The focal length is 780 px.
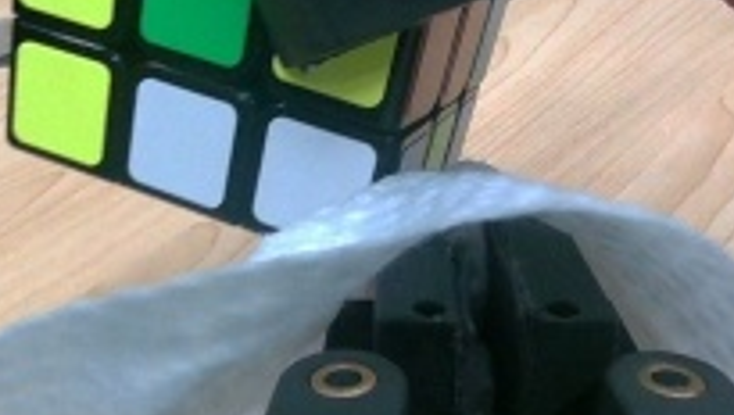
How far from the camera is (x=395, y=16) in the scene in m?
0.08

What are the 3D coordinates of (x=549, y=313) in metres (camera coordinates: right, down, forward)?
(0.018, 0.011, 0.077)

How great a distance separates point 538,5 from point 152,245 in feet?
0.73

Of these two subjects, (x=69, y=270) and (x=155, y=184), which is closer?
(x=155, y=184)

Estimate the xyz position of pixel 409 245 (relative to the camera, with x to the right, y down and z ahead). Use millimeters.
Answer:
(5, 4, 90)

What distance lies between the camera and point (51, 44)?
104 millimetres

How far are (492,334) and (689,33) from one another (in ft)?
1.02

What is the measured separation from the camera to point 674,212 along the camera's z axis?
0.26 m

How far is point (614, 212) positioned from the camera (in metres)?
0.09

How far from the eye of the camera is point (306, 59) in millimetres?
86

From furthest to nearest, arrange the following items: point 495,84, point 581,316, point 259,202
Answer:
1. point 495,84
2. point 259,202
3. point 581,316

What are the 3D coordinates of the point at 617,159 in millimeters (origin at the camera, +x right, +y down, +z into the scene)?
(91, -17, 280)

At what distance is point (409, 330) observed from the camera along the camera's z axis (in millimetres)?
76

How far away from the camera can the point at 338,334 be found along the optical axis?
8.5 centimetres

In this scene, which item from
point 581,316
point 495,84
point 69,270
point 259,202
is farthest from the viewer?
point 495,84

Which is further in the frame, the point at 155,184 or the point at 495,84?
the point at 495,84

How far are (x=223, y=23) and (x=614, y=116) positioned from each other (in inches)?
9.33

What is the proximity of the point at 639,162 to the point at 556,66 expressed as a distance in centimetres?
7.0

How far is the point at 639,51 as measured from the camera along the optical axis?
33.9cm

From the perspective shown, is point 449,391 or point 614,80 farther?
point 614,80

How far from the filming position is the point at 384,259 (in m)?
0.09

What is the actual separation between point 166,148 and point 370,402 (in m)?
0.05
